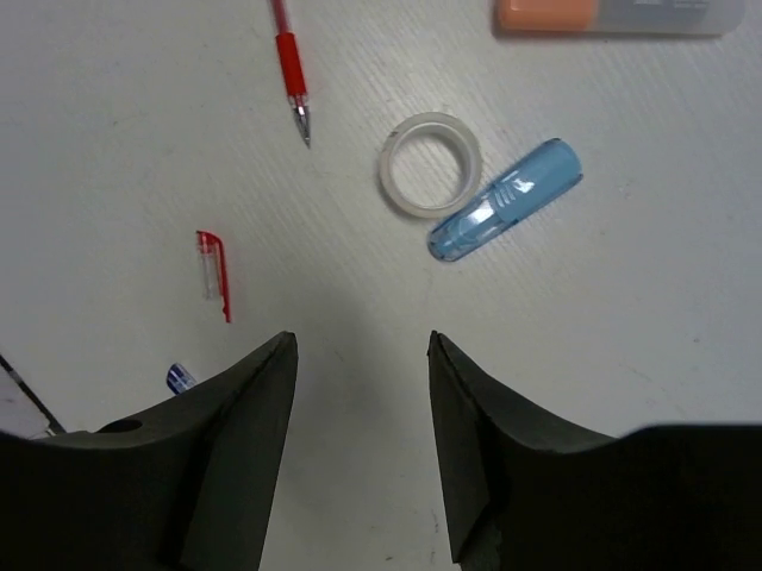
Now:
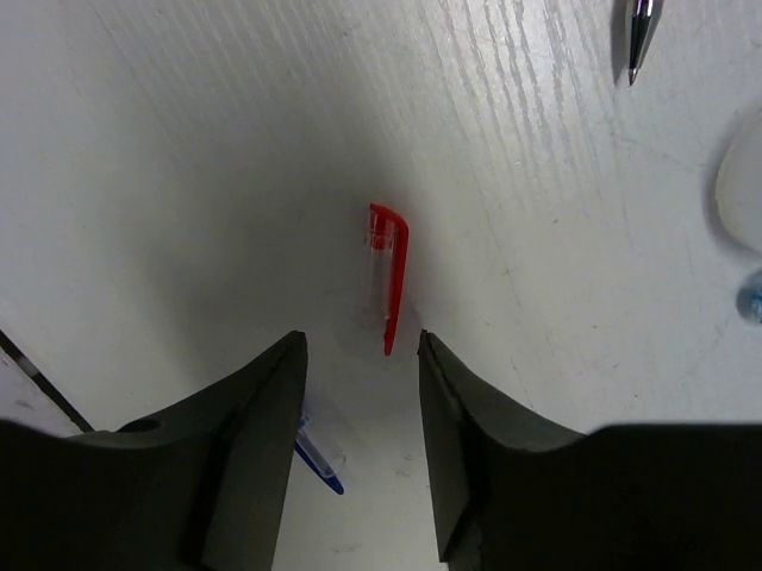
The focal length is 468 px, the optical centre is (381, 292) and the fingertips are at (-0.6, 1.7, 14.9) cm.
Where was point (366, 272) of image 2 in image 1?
[204, 270]
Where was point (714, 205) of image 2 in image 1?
[387, 194]
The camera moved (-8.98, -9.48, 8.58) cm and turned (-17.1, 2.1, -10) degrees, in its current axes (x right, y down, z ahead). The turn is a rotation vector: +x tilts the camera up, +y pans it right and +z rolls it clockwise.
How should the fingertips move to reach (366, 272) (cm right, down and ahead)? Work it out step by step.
Same point in image 1: (204, 270)
Lens distortion: small
With the camera's turn undone = (204, 270) rotated by (17.1, -2.1, 10) degrees = (190, 87)
Parallax in y = 87 - 272 = -185 px
Pixels from centre = 87 - 292 = -205 px
Depth = (focal length * move down - pixels from centre * move ahead) / parallax = (468 * (-9.48) - (-205) * 8.58) / (-185) = (-4436.64 - (-1758.9)) / (-185) = -2677.74 / (-185) = 14.5 cm
Right of the camera = (x - centre x) * depth / focal length = (366 - 381) * 14.5 / 468 = -0.5 cm
Down from the camera = (y - centre y) * depth / focal length = (272 - 292) * 14.5 / 468 = -0.6 cm
Offset = (right, down, depth) - fingertips = (-0.5, -0.6, 14.5) - (-0.6, 1.7, 14.9) = (0.1, -2.3, -0.4) cm
Between the fingers? maybe
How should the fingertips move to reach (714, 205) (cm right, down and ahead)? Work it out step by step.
Same point in image 1: (387, 194)
Lens distortion: small
With the camera's turn undone = (387, 194) rotated by (17.1, -2.1, 10) degrees = (402, 36)
Parallax in x = 402 - 714 = -312 px
Pixels from centre = 402 - 381 = 21 px
Depth = (focal length * move right - pixels from centre * move ahead) / parallax = (468 * (-8.98) - 21 * 8.58) / (-312) = (-4202.64 - 180.18) / (-312) = -4382.82 / (-312) = 14.0 cm
Right of the camera: about 10.1 cm
Down from the camera: about -2.7 cm
Offset = (right, down, depth) - fingertips = (10.1, -2.7, 14.0) - (-0.6, 1.7, 14.9) = (10.7, -4.4, -0.9) cm
Between the fingers? no
